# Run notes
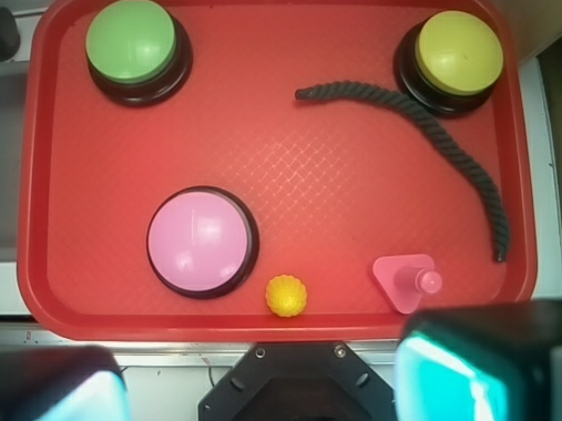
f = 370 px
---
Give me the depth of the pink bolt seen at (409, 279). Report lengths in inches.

10.7 in

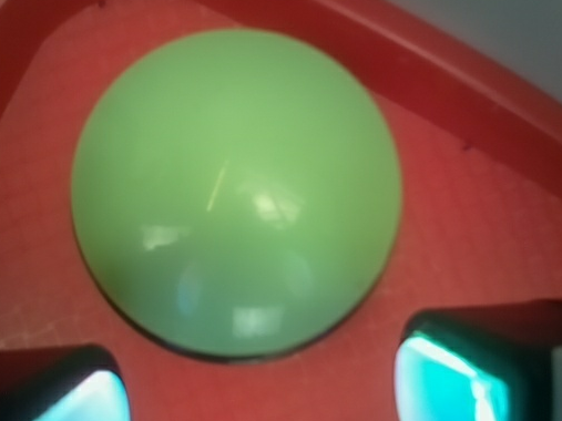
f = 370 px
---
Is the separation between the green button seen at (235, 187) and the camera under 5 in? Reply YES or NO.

YES

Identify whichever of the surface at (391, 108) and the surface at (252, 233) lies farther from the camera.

the surface at (391, 108)

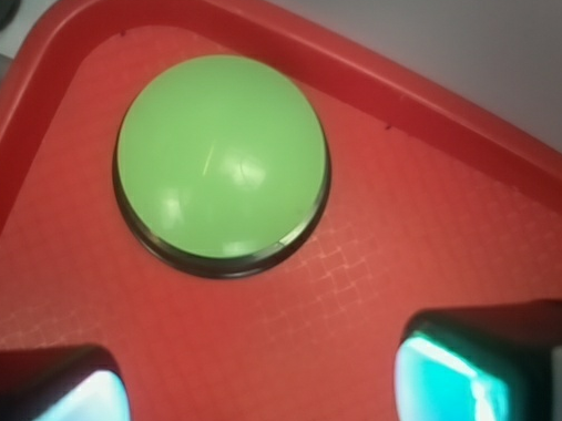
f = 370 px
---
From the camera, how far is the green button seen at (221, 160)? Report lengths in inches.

4.7 in

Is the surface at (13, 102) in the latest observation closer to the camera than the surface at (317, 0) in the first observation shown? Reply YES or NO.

YES

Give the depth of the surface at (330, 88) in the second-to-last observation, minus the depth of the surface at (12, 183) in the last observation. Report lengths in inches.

-2.3 in

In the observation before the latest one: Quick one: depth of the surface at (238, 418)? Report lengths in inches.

4.0 in

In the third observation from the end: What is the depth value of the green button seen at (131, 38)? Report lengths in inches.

10.7 in

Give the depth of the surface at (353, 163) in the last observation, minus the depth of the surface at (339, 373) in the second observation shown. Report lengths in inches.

2.2 in

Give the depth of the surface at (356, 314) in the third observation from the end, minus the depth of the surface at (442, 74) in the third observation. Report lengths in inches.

5.1 in

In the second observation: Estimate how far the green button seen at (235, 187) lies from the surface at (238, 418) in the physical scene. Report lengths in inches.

2.8 in

